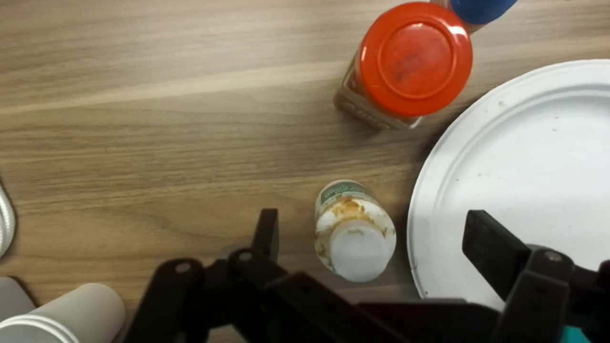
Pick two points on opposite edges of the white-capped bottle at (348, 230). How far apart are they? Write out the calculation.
Actual size ≈ 3.9 cm
Edges: (315, 230), (395, 231)
Size in the image = sqrt((395 - 315)^2 + (231 - 230)^2) = 80 px
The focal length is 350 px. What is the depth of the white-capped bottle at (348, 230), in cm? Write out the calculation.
Distance from the camera = focal length * actual size / size in the image = 350 * 3.9 / 80 = 17.1 cm
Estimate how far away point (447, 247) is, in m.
0.247
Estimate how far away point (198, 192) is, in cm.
25.3
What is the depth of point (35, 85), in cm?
24.6
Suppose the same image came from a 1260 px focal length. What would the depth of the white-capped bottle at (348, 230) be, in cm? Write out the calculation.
Distance from the camera = focal length * actual size / size in the image = 1260 * 3.9 / 80 = 61.4 cm
